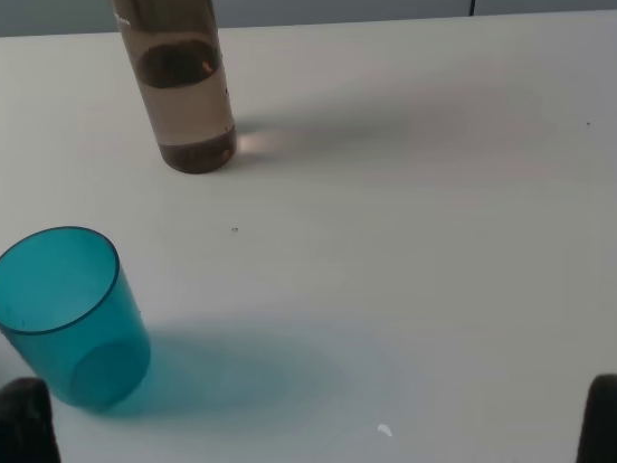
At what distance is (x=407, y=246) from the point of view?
46.7 cm

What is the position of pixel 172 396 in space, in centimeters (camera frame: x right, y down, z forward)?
(-8.0, 9.7, 40.4)

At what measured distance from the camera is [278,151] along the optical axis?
1.727ft

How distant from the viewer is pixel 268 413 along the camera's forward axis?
395 millimetres

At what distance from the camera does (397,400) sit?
0.398 m

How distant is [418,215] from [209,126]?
163mm

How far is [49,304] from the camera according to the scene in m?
0.391

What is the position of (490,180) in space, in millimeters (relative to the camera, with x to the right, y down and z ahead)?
(133, -37, 503)

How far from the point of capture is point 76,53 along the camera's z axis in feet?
1.986

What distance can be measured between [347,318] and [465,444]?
102mm

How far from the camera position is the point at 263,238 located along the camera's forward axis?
47.4 cm

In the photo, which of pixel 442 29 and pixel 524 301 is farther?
pixel 442 29

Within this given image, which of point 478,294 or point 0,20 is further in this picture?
point 0,20

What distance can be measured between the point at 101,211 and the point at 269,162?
5.10 inches

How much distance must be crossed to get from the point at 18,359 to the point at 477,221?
0.315m

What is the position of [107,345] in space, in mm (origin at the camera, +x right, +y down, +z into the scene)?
(-106, 60, 361)

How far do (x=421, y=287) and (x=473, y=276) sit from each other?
0.115ft

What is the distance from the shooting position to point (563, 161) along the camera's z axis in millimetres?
511

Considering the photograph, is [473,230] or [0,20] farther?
[0,20]

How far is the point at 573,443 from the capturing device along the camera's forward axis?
14.97 inches

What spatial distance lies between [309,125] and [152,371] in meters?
0.233
